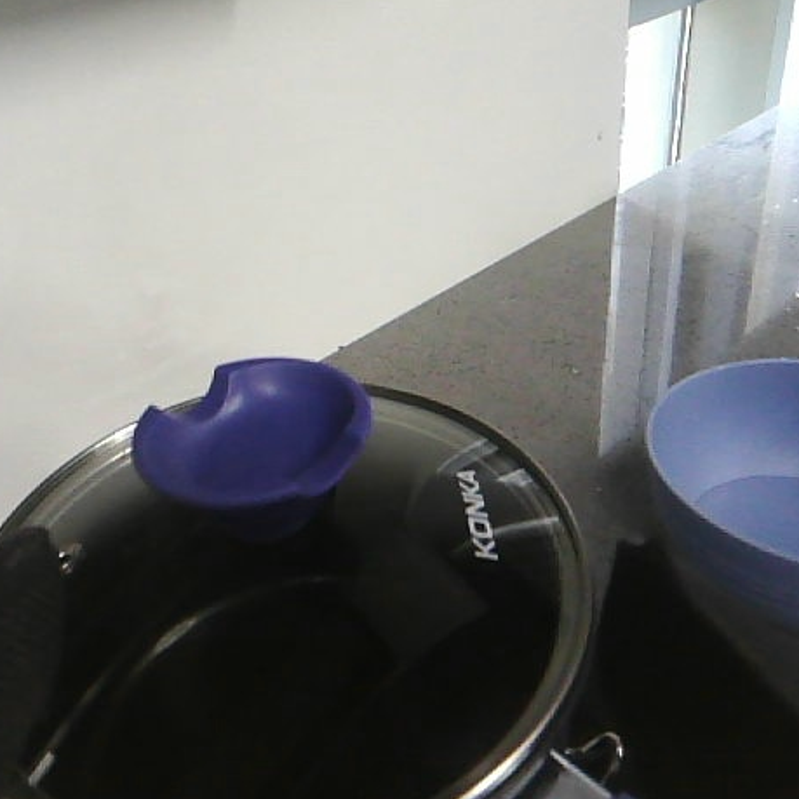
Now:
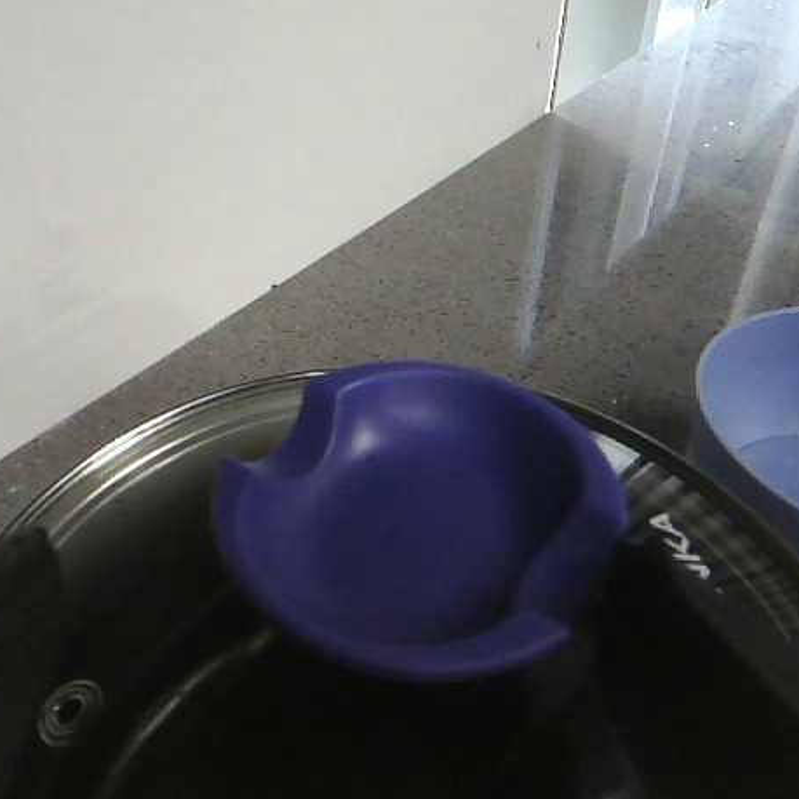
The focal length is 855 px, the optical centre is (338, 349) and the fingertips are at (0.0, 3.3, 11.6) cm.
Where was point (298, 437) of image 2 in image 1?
[207, 396]
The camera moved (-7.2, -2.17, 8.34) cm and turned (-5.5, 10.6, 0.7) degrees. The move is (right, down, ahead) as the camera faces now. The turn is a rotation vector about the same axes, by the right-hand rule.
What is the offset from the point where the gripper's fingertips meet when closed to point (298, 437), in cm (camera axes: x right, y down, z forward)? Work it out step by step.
Match in image 1: (207, 396)
Lens distortion: small
Corrected for the turn = (207, 396) rotated by (5.5, -10.6, -0.7) degrees = (39, 317)
Parallax in x = 39 - 298 = -259 px
Pixels from centre = 39 - 338 = -299 px
Depth = (focal length * move right - pixels from centre * move ahead) / parallax = (855 * (-7.2) - (-299) * 8.34) / (-259) = (-6156 - (-2493.66)) / (-259) = -3662.34 / (-259) = 14.1 cm
Right of the camera = (x - centre x) * depth / focal length = (298 - 338) * 14.1 / 855 = -0.7 cm
Down from the camera = (y - centre y) * depth / focal length = (437 - 349) * 14.1 / 855 = 1.5 cm
From the fingertips = (right, down, depth) - fingertips = (-0.7, 1.5, 14.1) - (0.0, 3.3, 11.6) = (-0.7, -1.8, 2.5) cm
Between the fingers? no
